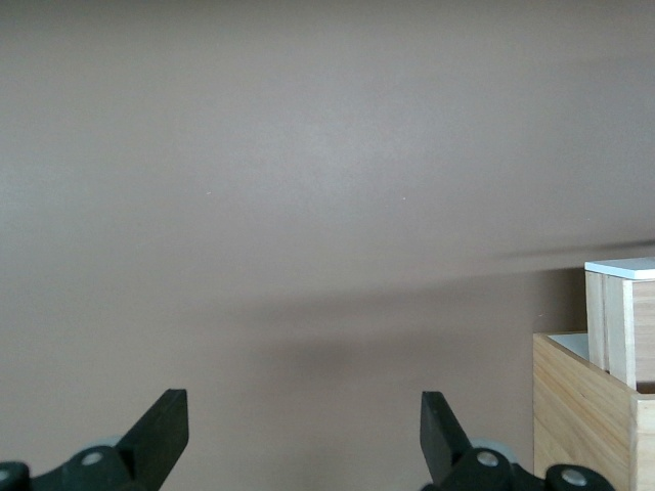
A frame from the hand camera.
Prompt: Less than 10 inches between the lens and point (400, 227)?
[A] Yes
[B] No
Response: B

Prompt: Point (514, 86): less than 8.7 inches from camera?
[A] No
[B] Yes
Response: A

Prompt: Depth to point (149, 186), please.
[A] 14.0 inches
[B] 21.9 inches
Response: B

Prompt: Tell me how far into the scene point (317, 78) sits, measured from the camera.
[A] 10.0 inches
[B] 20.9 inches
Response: B

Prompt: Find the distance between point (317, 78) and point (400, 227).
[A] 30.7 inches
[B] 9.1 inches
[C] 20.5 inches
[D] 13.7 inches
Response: B

